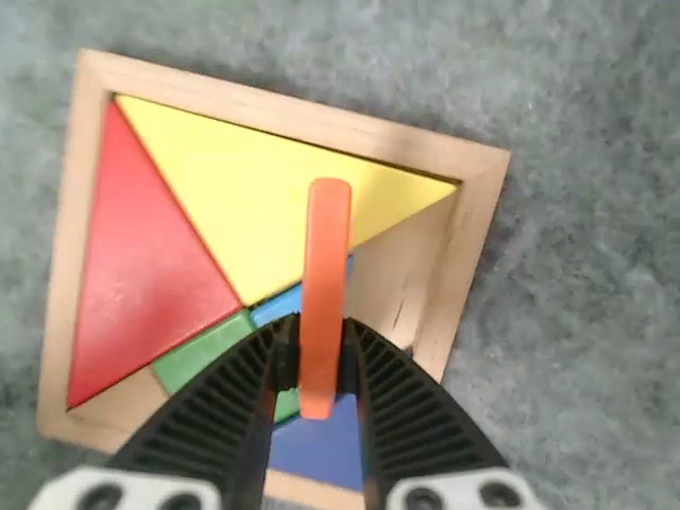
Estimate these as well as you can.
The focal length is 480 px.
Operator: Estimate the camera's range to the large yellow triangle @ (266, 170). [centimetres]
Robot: The large yellow triangle @ (266, 170) sits about 14 cm away.
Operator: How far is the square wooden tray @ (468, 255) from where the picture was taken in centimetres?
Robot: Close to 14 cm.
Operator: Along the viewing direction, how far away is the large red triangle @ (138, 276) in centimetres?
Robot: 15 cm.
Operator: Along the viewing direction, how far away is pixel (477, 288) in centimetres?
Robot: I'd estimate 15 cm.
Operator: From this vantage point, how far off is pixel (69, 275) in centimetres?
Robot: 15 cm.
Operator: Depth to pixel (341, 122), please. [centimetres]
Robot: Approximately 13 cm.
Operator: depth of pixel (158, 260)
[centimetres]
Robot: I'd estimate 15 cm.
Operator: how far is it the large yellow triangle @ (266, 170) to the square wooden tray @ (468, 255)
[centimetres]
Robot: Around 6 cm, point to point.
